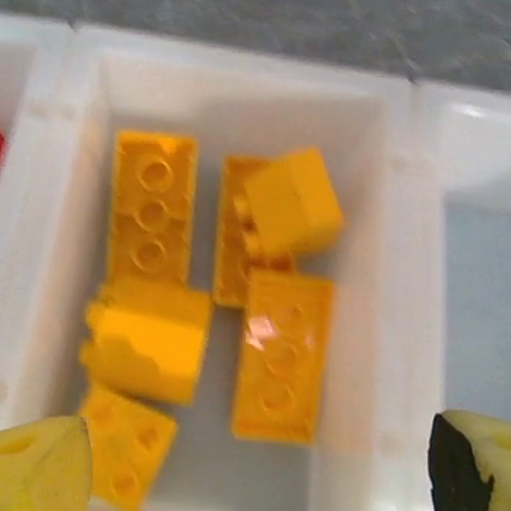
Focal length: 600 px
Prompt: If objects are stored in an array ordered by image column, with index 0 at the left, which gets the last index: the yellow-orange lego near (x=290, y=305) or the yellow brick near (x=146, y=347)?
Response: the yellow-orange lego

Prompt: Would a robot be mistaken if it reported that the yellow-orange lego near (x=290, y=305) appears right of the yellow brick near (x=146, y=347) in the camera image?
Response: no

